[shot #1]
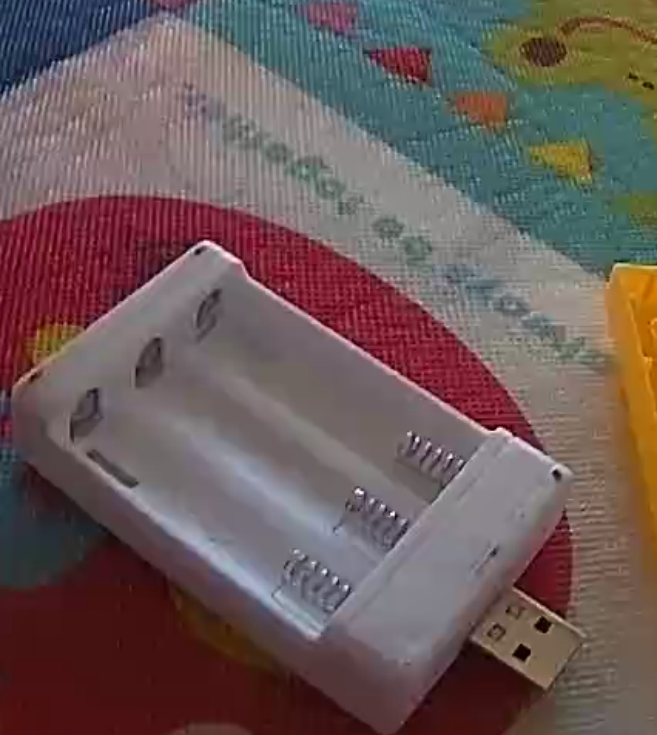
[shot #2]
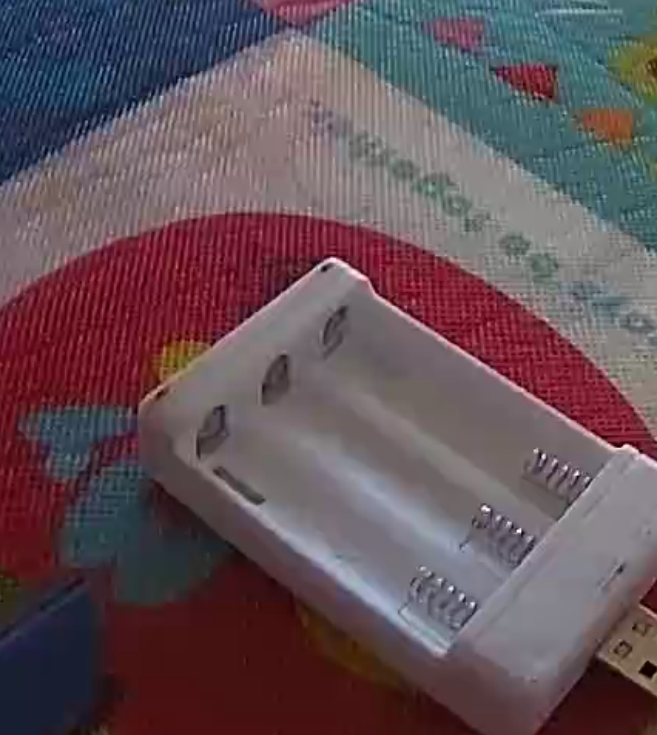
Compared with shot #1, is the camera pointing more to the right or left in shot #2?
left
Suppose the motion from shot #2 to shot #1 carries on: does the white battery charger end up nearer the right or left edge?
left
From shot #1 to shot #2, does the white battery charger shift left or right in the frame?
right
